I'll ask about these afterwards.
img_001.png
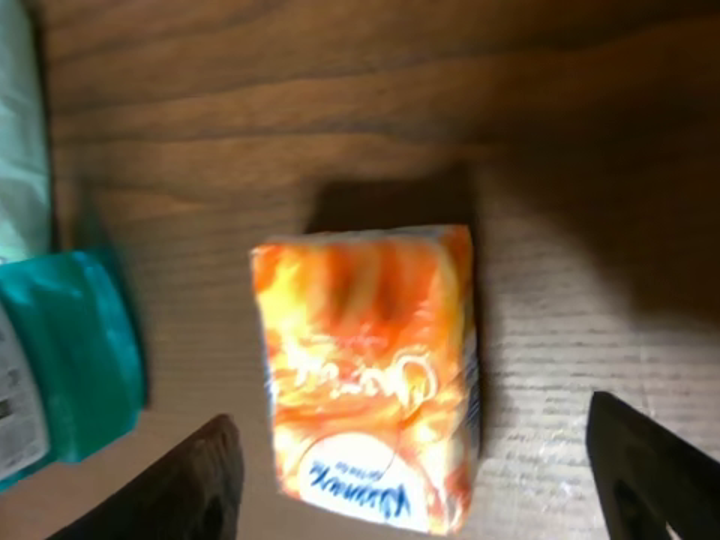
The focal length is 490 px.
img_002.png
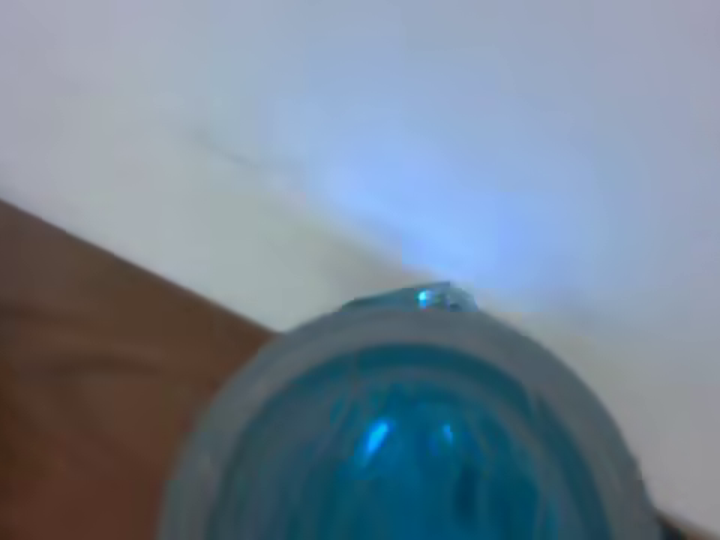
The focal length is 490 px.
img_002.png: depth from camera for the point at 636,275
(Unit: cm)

27.0 centimetres

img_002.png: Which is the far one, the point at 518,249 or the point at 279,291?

The point at 279,291

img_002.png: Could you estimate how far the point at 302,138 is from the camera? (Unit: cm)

29.4 centimetres

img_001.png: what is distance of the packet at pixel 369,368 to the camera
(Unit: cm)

11.3 centimetres

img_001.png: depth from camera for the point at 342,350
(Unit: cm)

11.4 centimetres

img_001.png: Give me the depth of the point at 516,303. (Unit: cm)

12.2 centimetres

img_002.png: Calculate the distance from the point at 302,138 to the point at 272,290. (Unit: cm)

12.9 centimetres

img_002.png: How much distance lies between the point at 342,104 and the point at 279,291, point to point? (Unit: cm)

15.7 centimetres

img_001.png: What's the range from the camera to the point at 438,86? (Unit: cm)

12.0 centimetres

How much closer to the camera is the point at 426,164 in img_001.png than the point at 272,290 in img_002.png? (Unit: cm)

25.1 centimetres

